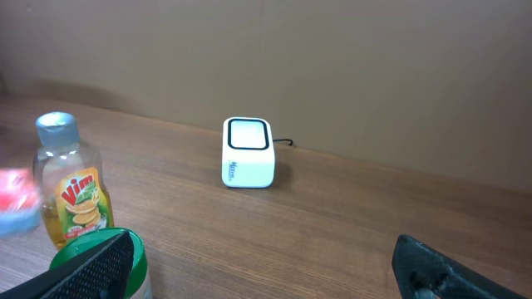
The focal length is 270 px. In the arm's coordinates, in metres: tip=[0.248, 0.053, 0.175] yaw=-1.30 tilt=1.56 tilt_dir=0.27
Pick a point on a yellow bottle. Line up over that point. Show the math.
Yellow bottle: pixel (67, 161)
Where the gripper would land: below the image
Gap right in the image ≈ -0.188 m
Gap up in the image ≈ 0.160 m
Image right, in the arm's axes = (cos(yaw), sin(yaw)) = (cos(-1.30), sin(-1.30)) = (0.267, -0.964)
Image up, in the arm's axes = (-sin(yaw), cos(yaw)) = (0.964, 0.267)
Move = gap right * image right + gap up * image up = -0.188 * (0.267, -0.964) + 0.160 * (0.964, 0.267) = (0.104, 0.224) m
Target = tip + move = (0.248, 0.053) + (0.104, 0.224) = (0.352, 0.277) m
Length of the move = sqrt(0.104^2 + 0.224^2) = 0.247 m
Lined up to begin with (within 0.02 m)? 0.247 >= 0.02, so no
